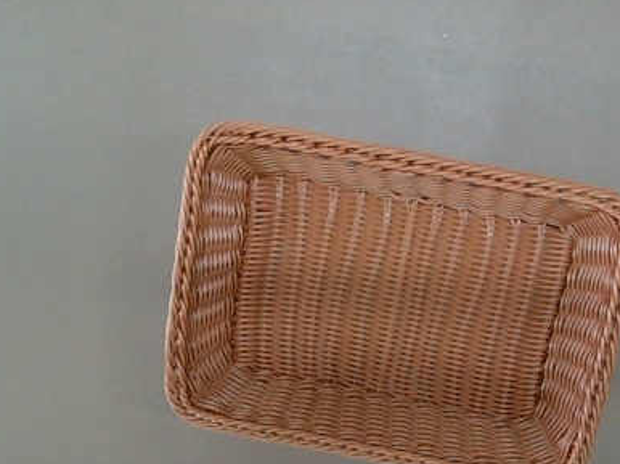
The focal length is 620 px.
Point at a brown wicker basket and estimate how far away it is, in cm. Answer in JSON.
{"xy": [399, 307], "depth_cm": 53.4}
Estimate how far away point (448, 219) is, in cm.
51.8
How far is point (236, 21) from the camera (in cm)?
50.6
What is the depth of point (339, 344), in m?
0.542
